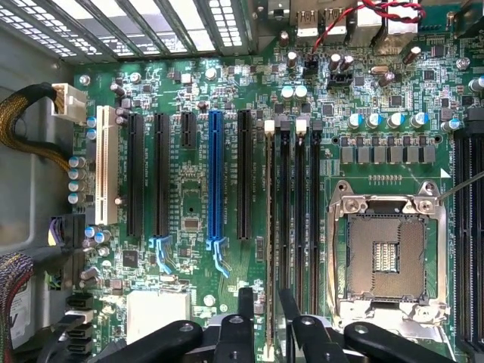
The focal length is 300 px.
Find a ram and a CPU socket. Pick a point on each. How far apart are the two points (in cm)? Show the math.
Ram: pixel (270, 228), depth: about 20.9 cm
CPU socket: pixel (386, 254), depth: about 20.1 cm
Difference in the image plane: about 8.0 cm
Depth difference = 20.9 - 20.1 = 0.8 cm
Total distance = sqrt(difference in the image plane^2 + depth difference^2) = sqrt(8.0^2 + 0.8^2) = 8.0 cm
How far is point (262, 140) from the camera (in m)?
0.214
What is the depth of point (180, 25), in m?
0.180
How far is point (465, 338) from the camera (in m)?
0.191
